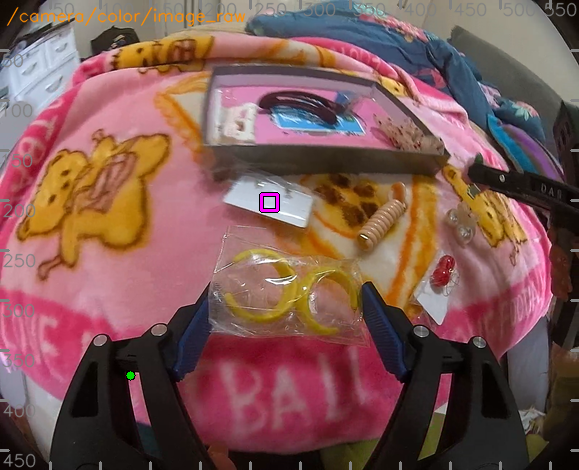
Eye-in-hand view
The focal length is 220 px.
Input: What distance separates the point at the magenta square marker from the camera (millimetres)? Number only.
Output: 167
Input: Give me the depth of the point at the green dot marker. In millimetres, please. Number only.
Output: 94
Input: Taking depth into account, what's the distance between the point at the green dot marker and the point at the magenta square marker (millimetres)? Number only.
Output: 164
